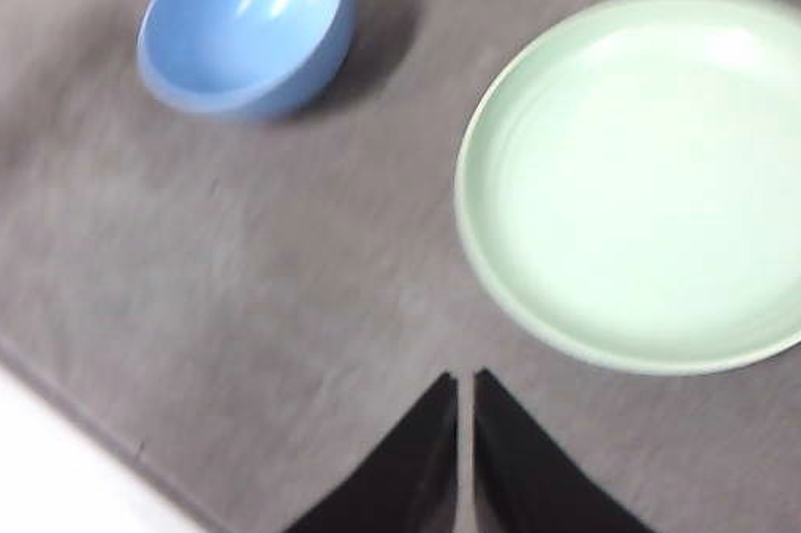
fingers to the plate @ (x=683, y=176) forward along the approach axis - 23.3 centimeters
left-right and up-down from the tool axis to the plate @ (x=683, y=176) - right by 10.9 centimeters and down by 3.4 centimeters
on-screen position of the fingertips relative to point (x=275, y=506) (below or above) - above
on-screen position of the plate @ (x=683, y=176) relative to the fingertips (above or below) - above
